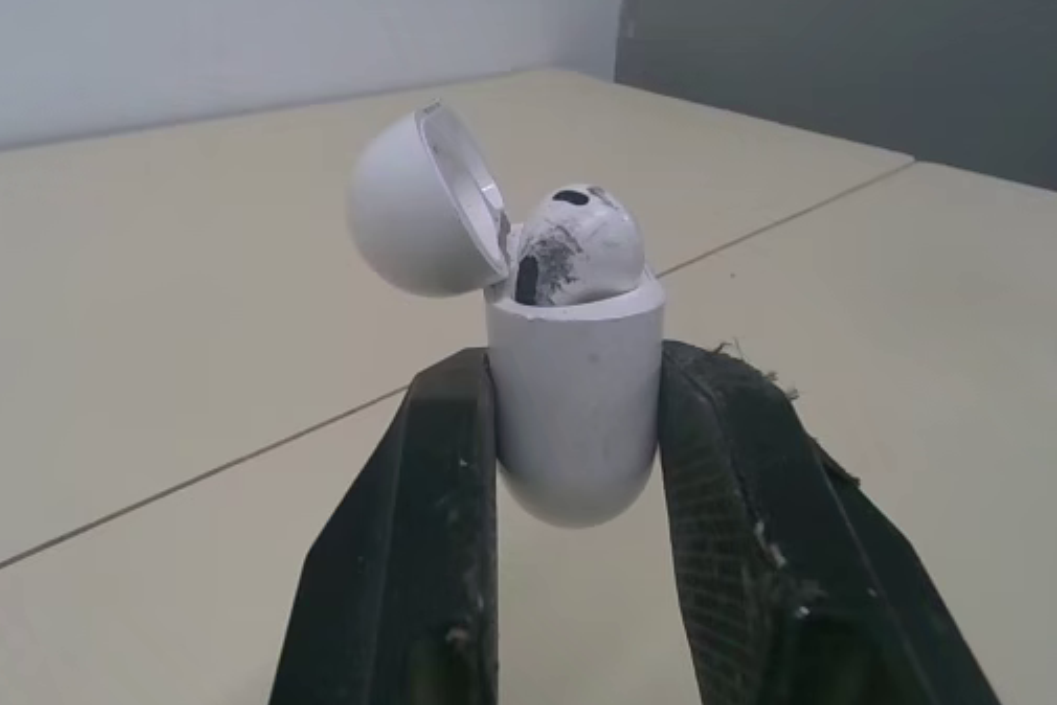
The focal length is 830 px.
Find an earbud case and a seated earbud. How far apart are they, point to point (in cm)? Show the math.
Earbud case: at (572, 411), depth ≈ 8.4 cm
Seated earbud: at (578, 243), depth ≈ 8.5 cm
Gap across the image ≈ 1.7 cm
Depth gap = 8.5 − 8.4 = 0.1 cm
Distance = √(gap across the image² + depth gap²) = √(1.7² + 0.1²) = 1.7 cm
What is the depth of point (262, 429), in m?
0.285
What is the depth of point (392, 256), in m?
0.088
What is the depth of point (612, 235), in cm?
8.5
